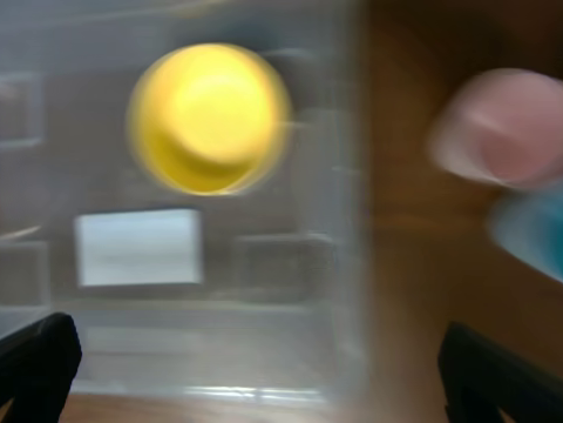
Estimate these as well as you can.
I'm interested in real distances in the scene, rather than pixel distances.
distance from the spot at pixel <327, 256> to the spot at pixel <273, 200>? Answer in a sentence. The distance of the spot at pixel <327, 256> from the spot at pixel <273, 200> is about 73 mm.
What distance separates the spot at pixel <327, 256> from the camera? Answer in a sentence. The spot at pixel <327, 256> is at a depth of 361 mm.
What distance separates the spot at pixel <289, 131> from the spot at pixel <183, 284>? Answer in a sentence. In the real scene, the spot at pixel <289, 131> and the spot at pixel <183, 284> are separated by 181 mm, point to point.
